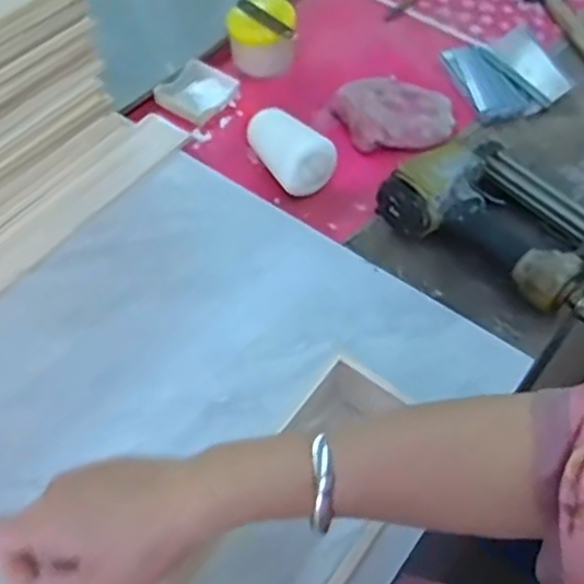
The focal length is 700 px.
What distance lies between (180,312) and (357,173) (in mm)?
260

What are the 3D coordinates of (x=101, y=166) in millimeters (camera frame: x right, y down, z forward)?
(-195, -128, 723)

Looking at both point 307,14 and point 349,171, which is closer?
point 349,171

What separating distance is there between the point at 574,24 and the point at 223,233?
0.580 metres

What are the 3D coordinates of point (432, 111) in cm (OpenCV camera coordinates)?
(16.0, -20.6, 78.9)

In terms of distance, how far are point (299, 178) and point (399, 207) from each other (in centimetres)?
10.9

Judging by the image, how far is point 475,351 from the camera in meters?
0.597

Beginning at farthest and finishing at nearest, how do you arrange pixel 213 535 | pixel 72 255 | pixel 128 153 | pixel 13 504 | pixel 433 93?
pixel 433 93, pixel 128 153, pixel 72 255, pixel 13 504, pixel 213 535

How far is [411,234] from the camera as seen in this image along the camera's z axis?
0.679 m

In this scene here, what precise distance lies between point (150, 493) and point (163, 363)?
0.224m

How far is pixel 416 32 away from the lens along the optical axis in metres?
0.904

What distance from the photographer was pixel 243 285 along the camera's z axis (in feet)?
2.022

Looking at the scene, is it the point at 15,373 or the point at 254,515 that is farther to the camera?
the point at 15,373

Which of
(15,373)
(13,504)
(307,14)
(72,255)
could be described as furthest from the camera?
(307,14)

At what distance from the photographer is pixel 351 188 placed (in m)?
0.732

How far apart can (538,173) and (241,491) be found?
508 millimetres

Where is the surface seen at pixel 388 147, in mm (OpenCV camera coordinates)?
(106, -158, 758)

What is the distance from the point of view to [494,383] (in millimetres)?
581

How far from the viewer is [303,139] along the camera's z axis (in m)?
0.707

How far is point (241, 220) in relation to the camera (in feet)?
2.187

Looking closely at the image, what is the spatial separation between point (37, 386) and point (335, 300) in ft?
0.852

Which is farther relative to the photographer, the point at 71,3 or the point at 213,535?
the point at 71,3

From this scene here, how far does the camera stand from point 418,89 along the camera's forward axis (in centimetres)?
82.1
